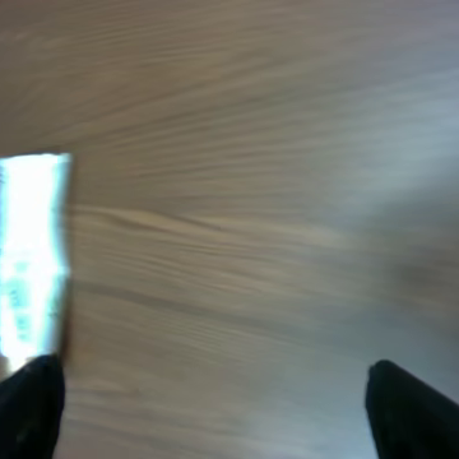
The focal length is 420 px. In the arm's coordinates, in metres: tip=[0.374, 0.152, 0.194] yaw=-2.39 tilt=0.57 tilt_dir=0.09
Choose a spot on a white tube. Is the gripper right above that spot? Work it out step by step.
White tube: at (26, 272)
Spot straight below the gripper: (356, 256)
Gap right in the image ≈ -0.290 m
Gap up in the image ≈ -0.033 m
Image right, in the arm's axes = (cos(yaw), sin(yaw)) = (cos(-2.39), sin(-2.39)) = (-0.731, -0.683)
Image up, in the arm's axes = (-sin(yaw), cos(yaw)) = (0.683, -0.731)
Move = gap right × image right + gap up × image up = -0.290 × (-0.731, -0.683) + (-0.033) × (0.683, -0.731) = (0.189, 0.222) m
Target = tip + move = (0.374, 0.152) + (0.189, 0.222) = (0.563, 0.374) m
Length of the move = √(0.189² + 0.222²) = 0.292 m
Lined up (within 0.02 m)? 0.292 ≥ 0.02, so no
